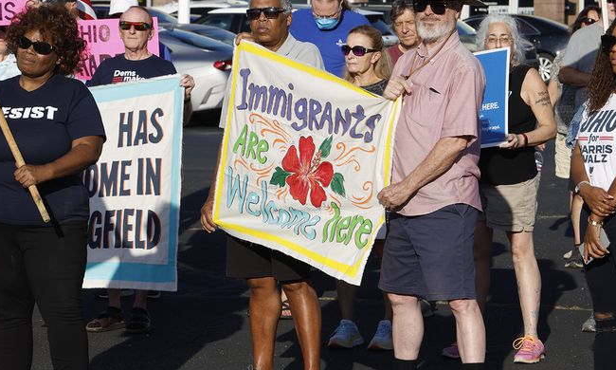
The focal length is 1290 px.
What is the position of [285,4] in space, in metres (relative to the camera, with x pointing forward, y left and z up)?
(6.69, 0.12, 0.94)

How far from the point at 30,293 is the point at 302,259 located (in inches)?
49.8

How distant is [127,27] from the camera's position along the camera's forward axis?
805 cm

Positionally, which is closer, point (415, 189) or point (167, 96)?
point (415, 189)

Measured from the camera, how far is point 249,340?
24.5 feet

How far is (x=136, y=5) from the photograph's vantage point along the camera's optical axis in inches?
354

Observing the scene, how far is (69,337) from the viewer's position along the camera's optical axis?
5.64 meters

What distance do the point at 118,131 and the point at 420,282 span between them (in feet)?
8.53

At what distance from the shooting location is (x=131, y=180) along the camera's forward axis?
7.67m

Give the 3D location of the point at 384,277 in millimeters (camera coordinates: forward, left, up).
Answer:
(5925, -351, -425)

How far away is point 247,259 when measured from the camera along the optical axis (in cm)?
628

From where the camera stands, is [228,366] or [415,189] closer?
[415,189]

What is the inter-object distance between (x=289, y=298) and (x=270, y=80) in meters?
1.07

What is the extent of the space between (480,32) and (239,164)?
1.96 metres

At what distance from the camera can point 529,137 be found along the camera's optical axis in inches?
278

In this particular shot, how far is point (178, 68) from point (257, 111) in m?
12.7

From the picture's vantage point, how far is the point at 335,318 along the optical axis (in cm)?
807

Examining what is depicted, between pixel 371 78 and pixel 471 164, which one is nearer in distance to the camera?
pixel 471 164

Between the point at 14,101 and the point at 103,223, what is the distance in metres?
2.12

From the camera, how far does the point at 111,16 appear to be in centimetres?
1031

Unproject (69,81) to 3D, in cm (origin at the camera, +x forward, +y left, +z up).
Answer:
(573, 106, 46)
